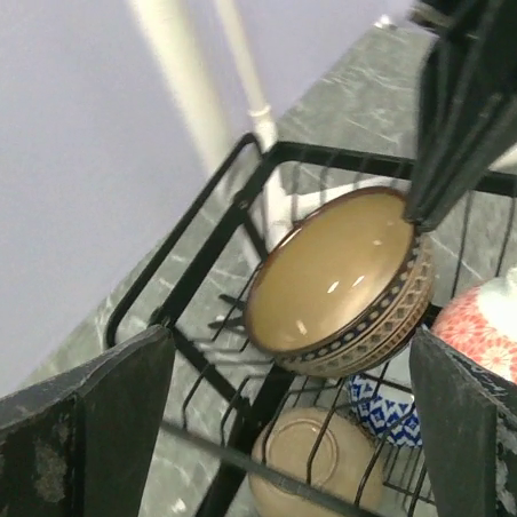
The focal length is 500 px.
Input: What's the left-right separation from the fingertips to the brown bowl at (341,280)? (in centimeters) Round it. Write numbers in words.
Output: two centimetres right
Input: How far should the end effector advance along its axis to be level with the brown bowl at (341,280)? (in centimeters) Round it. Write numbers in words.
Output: seven centimetres
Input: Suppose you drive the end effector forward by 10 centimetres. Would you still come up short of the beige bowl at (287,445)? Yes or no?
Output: no
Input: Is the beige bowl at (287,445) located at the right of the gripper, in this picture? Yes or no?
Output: no
